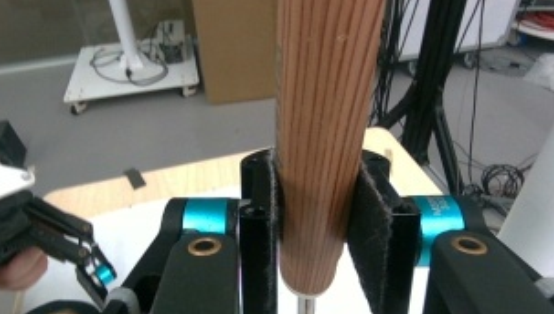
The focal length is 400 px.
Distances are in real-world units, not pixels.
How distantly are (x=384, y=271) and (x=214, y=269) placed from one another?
36mm

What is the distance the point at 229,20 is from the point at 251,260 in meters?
1.810

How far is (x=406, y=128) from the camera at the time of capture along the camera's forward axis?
1540mm

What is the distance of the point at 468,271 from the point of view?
0.060 m

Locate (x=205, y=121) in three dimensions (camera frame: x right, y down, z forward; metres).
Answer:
(-0.337, -0.167, 1.879)

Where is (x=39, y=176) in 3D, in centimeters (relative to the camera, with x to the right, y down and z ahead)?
(-97.8, 7.9, 161.0)

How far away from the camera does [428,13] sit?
129.5 cm

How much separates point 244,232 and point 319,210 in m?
0.023

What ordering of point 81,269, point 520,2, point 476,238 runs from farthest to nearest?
point 520,2 → point 81,269 → point 476,238

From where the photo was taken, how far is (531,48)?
2.441 m

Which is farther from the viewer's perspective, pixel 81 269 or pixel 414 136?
pixel 414 136

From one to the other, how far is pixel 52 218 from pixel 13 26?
2.449 m

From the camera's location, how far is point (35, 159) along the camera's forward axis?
1.695 metres

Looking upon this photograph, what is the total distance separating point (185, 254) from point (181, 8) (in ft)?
8.199

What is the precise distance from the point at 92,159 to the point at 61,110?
508 millimetres

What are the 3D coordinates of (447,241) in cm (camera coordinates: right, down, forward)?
(2.9, 1.5, 6.8)

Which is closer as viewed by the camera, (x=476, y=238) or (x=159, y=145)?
(x=476, y=238)

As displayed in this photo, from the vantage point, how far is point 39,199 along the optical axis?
314 millimetres

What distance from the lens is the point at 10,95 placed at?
6.983ft

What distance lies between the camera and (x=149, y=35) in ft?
7.778

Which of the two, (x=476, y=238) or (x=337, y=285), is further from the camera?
(x=337, y=285)

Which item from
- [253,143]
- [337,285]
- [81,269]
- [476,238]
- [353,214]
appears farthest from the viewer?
[253,143]

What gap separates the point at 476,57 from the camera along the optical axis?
2329 mm
